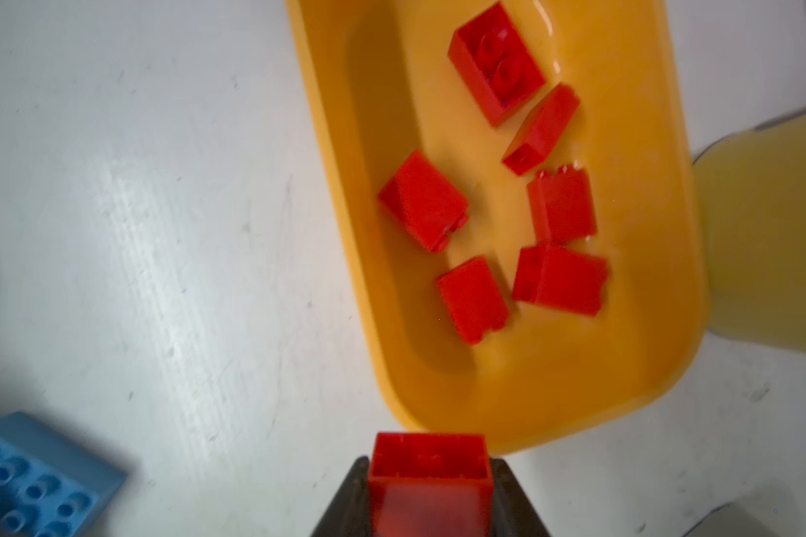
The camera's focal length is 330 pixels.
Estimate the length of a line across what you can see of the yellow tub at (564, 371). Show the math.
True size ≈ 16.0 cm
Opposite edges: (341, 235), (691, 176)
Size in pixels = √((691 − 341)² + (235 − 176)²) = 355 px
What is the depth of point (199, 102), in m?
0.181
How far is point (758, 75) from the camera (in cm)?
23.2
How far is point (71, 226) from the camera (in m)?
0.175
